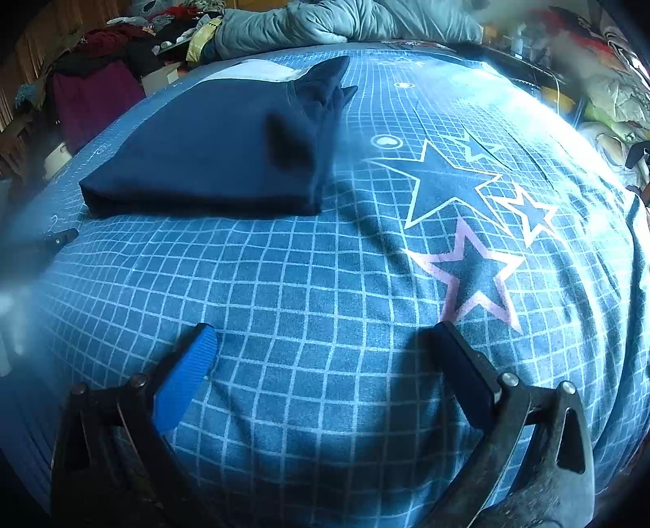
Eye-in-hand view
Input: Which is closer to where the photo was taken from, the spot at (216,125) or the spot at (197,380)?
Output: spot at (197,380)
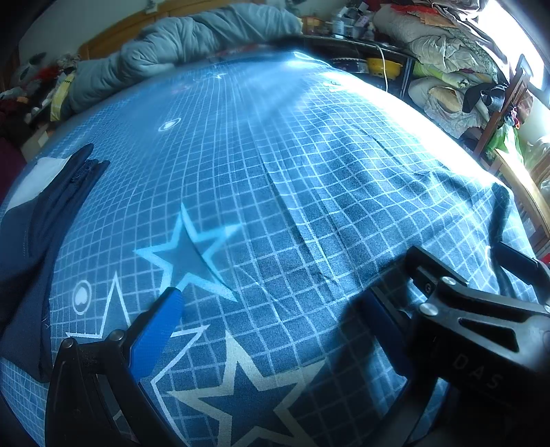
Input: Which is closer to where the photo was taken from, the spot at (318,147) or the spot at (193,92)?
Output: spot at (318,147)
